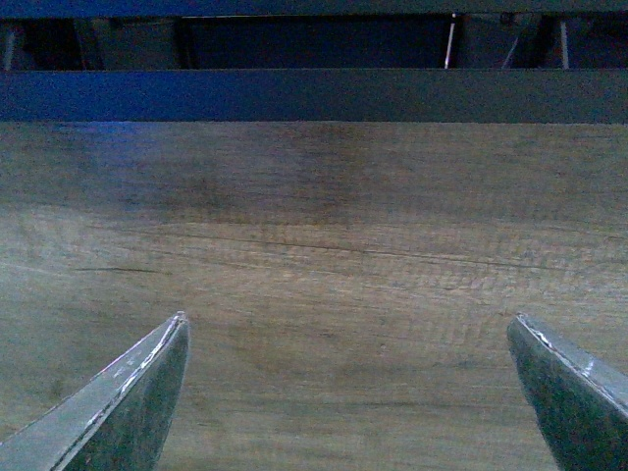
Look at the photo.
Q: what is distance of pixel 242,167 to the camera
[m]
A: It's 0.242 m away.
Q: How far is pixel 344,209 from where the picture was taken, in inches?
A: Estimated at 9.8 in.
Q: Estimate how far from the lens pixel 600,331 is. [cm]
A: The depth is 27.7 cm.
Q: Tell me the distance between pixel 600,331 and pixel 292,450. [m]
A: roughly 0.286 m
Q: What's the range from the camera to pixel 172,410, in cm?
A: Somewhere near 9.2 cm.
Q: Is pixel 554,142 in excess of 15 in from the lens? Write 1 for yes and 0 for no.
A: 0
